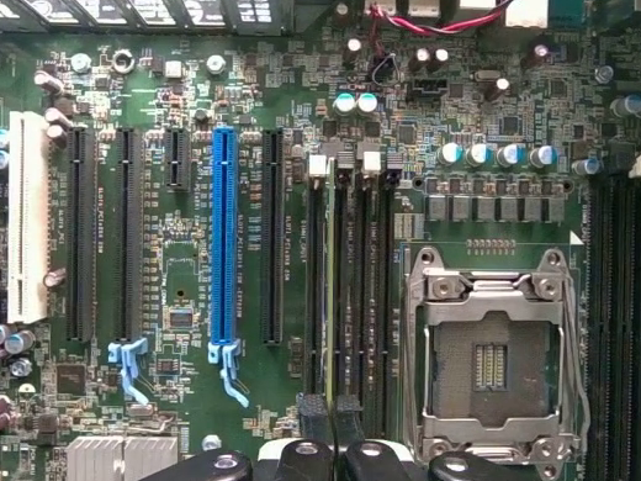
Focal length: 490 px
How far is point (x=388, y=285) located from point (x=216, y=477)? In centimeters, please. Digits only.

13.8

What's the distance to point (x=231, y=334) from the camera position? In centimeters, please. Digits only.

20.4

the depth at the open processor socket at (x=491, y=359)? In centimeters, please. Digits only.

21.6

Compared with point (x=216, y=477), is point (x=187, y=326) closer to the camera?

No.

What is the true 3D distance from the open processor socket at (x=491, y=359) to point (x=382, y=130)? In centimeters, please. Digits only.

11.1

Tell me the distance from the viewpoint to point (x=388, y=285). In centimeters, please. Digits only.

21.2

